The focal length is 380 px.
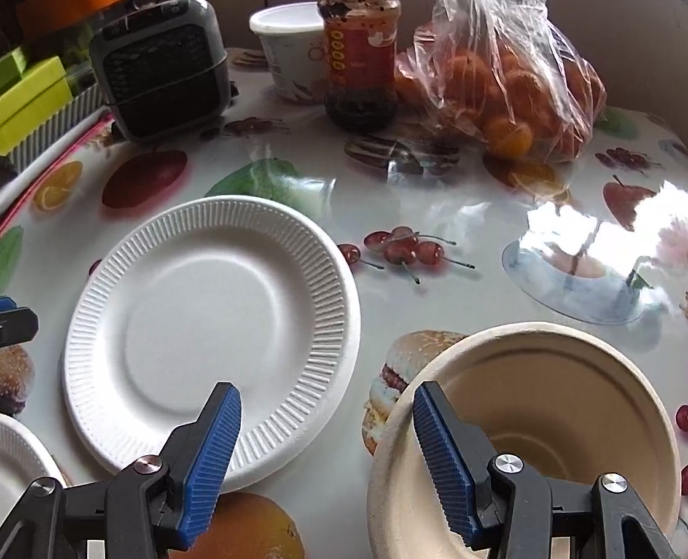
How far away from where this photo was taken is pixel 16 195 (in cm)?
34.6

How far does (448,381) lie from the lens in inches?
5.20

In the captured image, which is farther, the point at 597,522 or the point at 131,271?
the point at 131,271

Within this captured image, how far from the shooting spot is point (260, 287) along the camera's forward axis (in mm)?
206

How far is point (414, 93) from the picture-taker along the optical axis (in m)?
0.31

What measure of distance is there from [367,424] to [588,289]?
0.539ft

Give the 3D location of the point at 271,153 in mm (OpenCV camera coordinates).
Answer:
(-59, -104, 297)

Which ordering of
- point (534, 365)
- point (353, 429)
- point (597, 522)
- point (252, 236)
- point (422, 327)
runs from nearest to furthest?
point (597, 522) → point (534, 365) → point (353, 429) → point (422, 327) → point (252, 236)

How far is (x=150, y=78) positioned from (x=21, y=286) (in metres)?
0.21

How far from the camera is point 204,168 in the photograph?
29.1 cm

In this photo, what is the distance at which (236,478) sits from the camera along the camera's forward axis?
5.55 inches

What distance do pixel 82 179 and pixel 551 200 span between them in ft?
1.40

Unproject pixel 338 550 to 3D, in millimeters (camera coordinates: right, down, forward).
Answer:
(-1, 116, 132)

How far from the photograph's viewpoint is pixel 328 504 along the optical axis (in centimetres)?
14.5

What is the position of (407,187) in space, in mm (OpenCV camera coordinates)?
(46, -67, 265)

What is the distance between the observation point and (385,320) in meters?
0.20

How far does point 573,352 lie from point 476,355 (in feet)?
0.15

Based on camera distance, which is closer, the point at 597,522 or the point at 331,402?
the point at 597,522

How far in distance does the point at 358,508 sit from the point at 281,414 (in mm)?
55

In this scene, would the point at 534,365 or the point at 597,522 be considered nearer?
the point at 597,522

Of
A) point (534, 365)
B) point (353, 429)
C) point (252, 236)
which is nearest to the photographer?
point (534, 365)

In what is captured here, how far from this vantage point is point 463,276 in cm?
21.6

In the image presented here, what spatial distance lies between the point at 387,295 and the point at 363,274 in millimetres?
20
